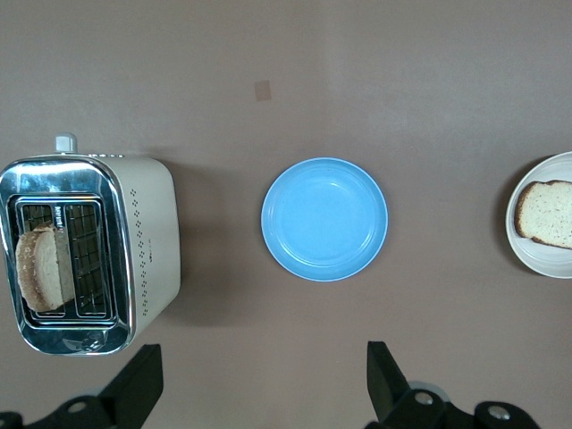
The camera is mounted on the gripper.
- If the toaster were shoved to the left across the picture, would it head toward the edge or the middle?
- the edge
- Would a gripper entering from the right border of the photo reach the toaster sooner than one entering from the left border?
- no
